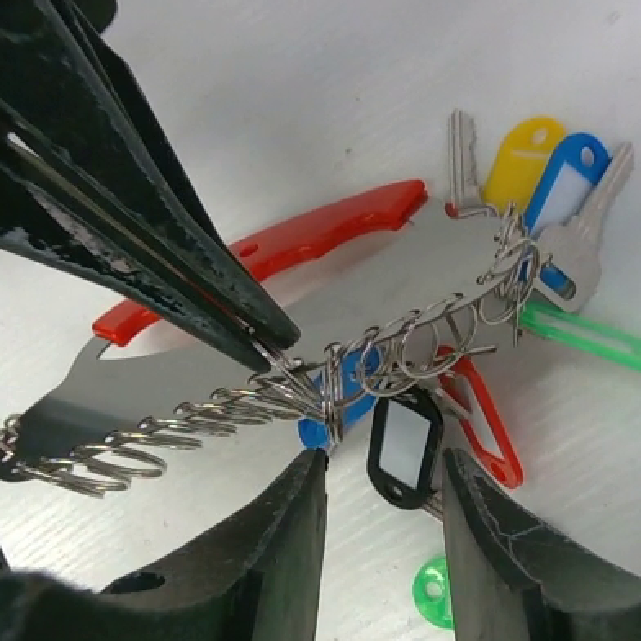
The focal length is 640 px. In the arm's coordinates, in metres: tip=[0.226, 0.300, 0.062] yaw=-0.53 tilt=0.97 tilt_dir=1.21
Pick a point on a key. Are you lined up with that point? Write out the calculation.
Key: at (573, 242)
Going straight down, the gripper lands at: (418, 453)
Gap right in the picture ≈ 0.046 m
Gap up in the picture ≈ 0.062 m
Picture right, in the arm's axes = (cos(yaw), sin(yaw)) = (cos(-0.53), sin(-0.53)) = (0.863, -0.506)
Picture up, in the arm's axes = (-sin(yaw), cos(yaw)) = (0.506, 0.863)
Move = gap right × picture right + gap up × picture up = 0.046 × (0.863, -0.506) + 0.062 × (0.506, 0.863) = (0.071, 0.030) m
New position = tip + move = (0.226, 0.300) + (0.071, 0.030) = (0.297, 0.330) m
Distance to move = √(0.071² + 0.030²) = 0.077 m
Lined up (within 0.02 m)? 0.077 ≥ 0.02, so no
